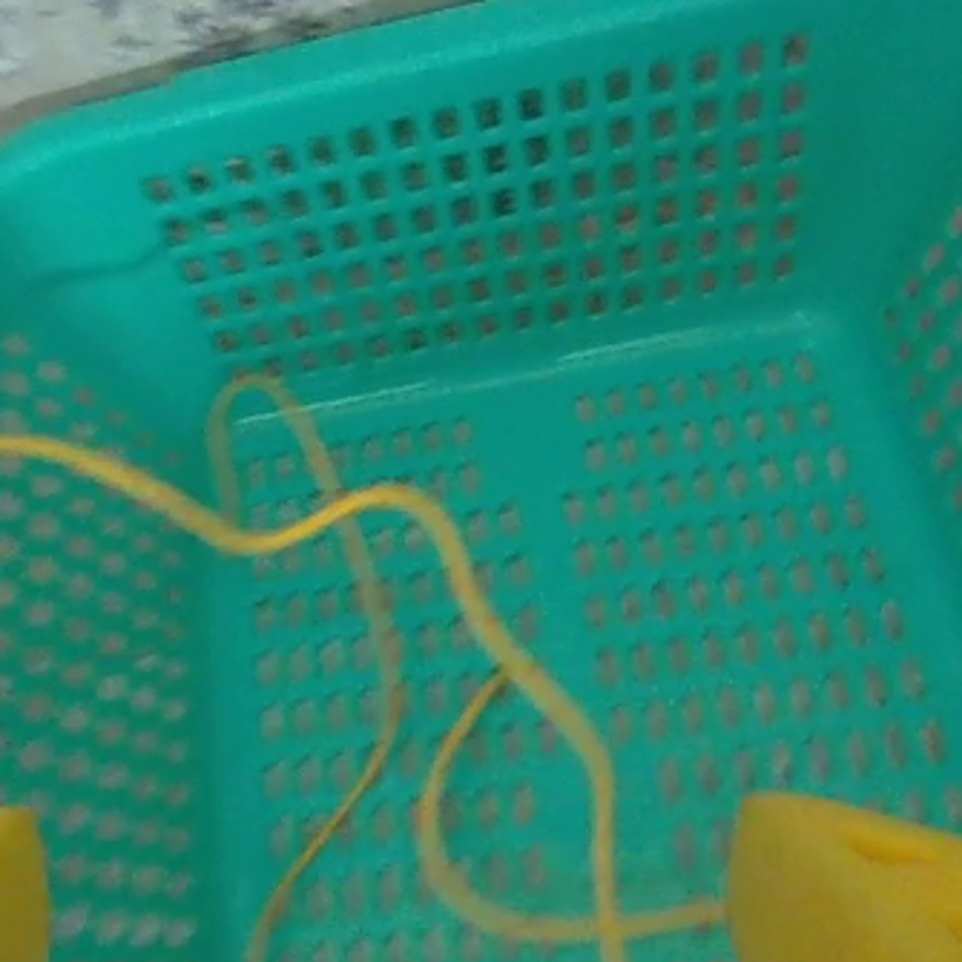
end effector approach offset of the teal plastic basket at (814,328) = 23.2 cm
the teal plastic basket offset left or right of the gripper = right 12.6 cm
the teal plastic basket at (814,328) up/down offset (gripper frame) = down 3.8 cm
